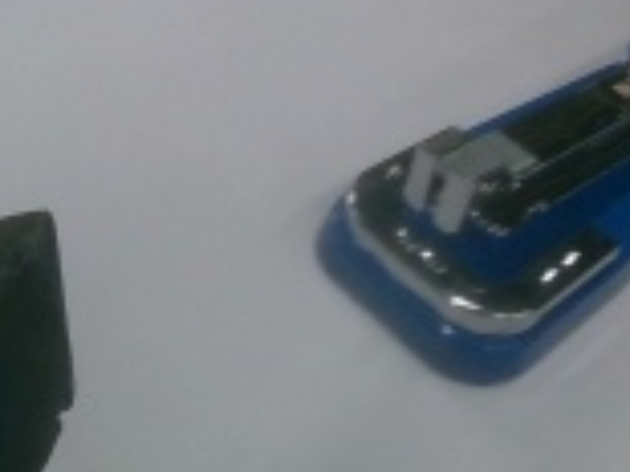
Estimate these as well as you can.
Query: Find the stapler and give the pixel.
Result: (x=571, y=181)
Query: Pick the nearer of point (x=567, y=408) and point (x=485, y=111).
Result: Point (x=567, y=408).
